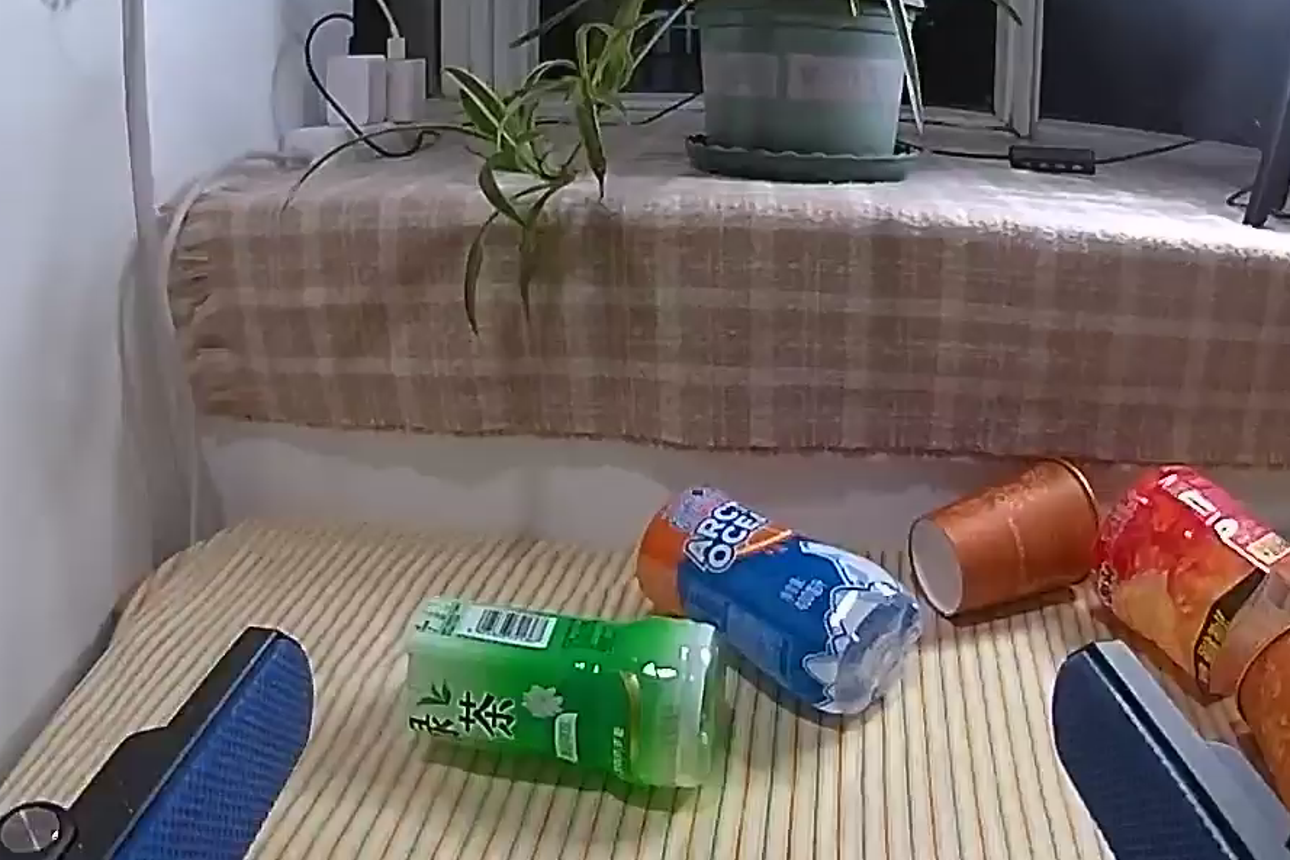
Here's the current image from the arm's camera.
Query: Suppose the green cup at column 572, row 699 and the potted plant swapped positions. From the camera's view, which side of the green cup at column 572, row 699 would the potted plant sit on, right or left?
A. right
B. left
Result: B.
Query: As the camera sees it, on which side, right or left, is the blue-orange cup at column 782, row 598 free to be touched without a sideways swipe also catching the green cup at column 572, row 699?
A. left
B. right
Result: B.
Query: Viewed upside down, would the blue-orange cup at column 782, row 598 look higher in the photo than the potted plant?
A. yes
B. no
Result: A.
